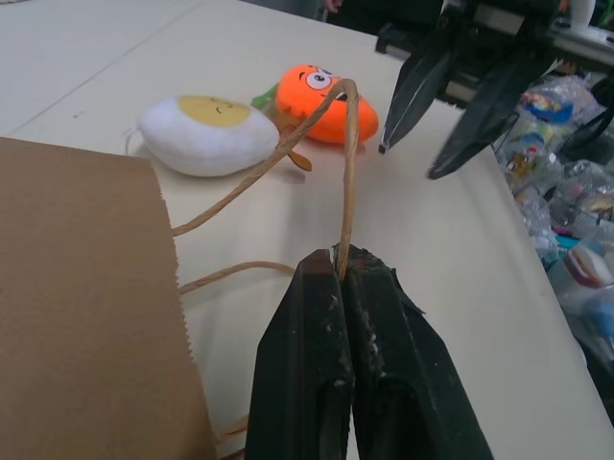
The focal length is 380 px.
the white egg plush @ (205, 136) length estimate: 8.8 centimeters.
the white egg plush @ (205, 136) or the orange carrot plush @ (305, 83) in front: The white egg plush.
measured distance the orange carrot plush @ (305, 83) to the white egg plush @ (205, 136): 11.1 centimeters.
